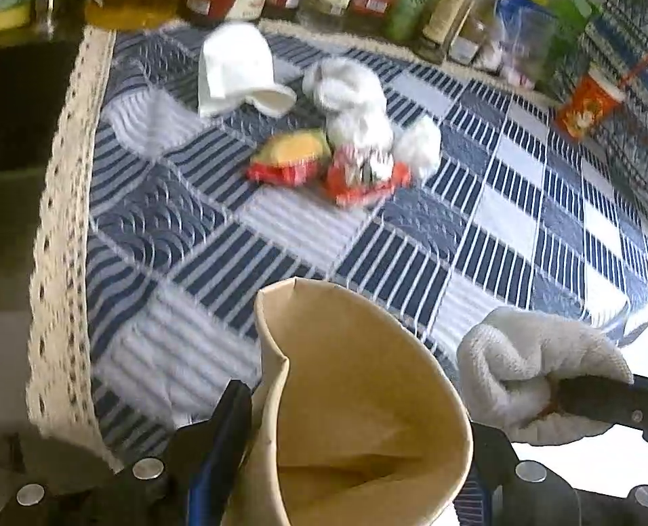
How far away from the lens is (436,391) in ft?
0.34

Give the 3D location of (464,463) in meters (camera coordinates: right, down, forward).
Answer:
(0.031, 0.044, 0.081)

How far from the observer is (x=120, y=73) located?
0.33m

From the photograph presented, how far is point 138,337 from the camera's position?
0.670 feet

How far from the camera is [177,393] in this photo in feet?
0.66

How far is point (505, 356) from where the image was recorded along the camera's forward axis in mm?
139

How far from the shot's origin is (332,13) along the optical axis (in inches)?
18.73

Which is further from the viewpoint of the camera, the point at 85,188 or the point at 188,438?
the point at 85,188

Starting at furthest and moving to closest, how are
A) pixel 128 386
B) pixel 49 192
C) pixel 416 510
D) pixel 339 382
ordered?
pixel 49 192 → pixel 128 386 → pixel 339 382 → pixel 416 510

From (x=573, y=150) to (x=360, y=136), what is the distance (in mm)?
476

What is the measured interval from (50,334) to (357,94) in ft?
0.98

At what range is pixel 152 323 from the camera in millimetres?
212

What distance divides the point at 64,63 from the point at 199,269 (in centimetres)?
31.4

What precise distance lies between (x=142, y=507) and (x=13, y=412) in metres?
0.17

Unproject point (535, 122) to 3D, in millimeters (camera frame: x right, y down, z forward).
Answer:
(338, -232, 591)

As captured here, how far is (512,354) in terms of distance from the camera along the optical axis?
5.51 inches

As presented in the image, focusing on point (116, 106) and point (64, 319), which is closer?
point (64, 319)

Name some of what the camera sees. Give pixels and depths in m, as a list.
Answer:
- orange cup (588, 104): 0.582 m
- crushed tan paper cup (360, 443): 0.120 m
- checked tablecloth (476, 212): 0.379 m
